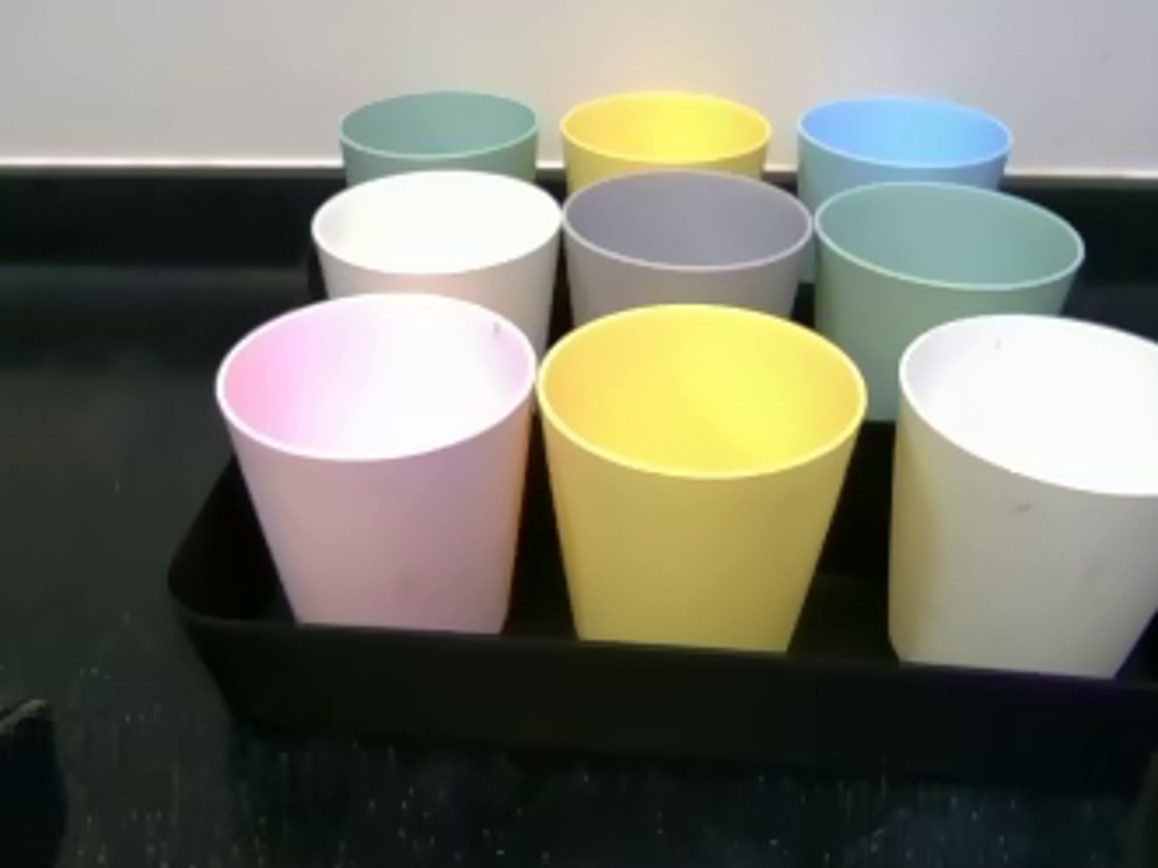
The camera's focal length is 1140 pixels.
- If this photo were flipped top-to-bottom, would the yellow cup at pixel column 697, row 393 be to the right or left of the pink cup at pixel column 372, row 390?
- Right.
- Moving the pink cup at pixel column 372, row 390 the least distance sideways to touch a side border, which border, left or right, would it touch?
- Left.
